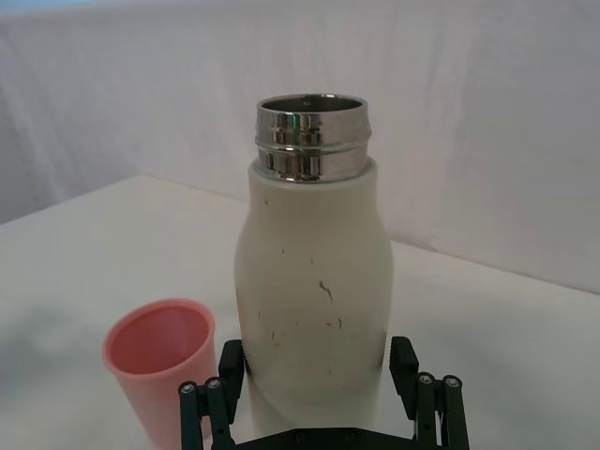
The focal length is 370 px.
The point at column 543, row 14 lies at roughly 11.8 inches from the camera.
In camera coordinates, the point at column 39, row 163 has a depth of 36.4 inches.
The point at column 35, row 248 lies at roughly 19.8 inches from the camera.
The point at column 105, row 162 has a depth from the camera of 30.6 inches.
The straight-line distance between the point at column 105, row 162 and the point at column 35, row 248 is 12.8 inches.
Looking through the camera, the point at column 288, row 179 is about 4.5 inches away.
